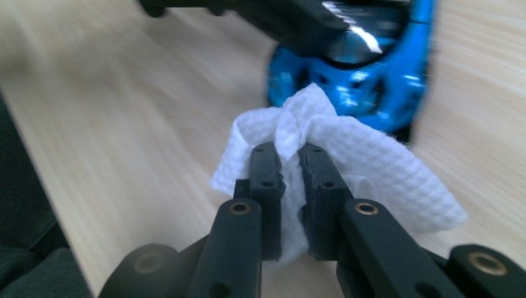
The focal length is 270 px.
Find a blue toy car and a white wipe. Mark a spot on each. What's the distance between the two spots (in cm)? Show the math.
Blue toy car: at (370, 71), depth: about 11.0 cm
White wipe: at (386, 176), depth: about 8.7 cm
Gap in the image plane: about 4.1 cm
Depth gap = 11.0 - 8.7 = 2.3 cm
Distance = sqrt(gap in the image plane^2 + depth gap^2) = sqrt(4.1^2 + 2.3^2) = 4.7 cm
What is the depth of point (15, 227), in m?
0.260
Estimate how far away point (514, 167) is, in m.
0.106
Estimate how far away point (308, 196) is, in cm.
7.6
